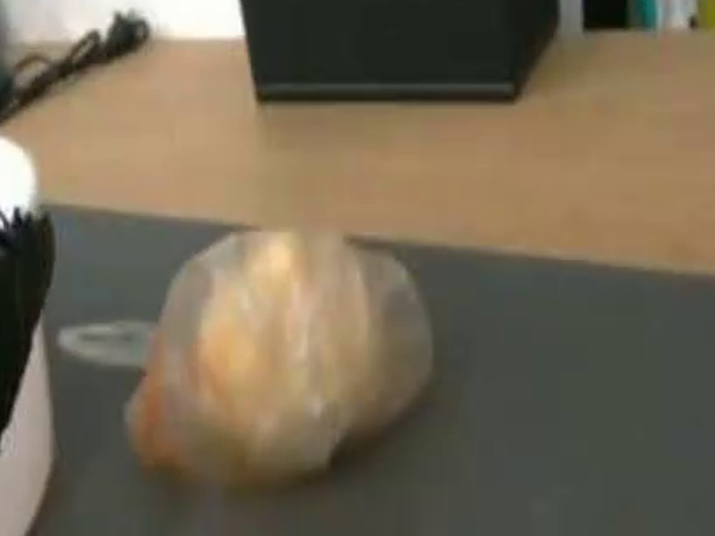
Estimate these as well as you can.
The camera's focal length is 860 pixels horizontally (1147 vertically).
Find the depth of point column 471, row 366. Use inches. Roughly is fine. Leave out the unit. 15
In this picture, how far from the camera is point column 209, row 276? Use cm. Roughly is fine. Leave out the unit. 34
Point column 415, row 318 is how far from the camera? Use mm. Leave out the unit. 342
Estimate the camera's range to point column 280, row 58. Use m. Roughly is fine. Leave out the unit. 0.63
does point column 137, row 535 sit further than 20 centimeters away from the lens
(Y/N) Y.
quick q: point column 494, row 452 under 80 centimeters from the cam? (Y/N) Y.
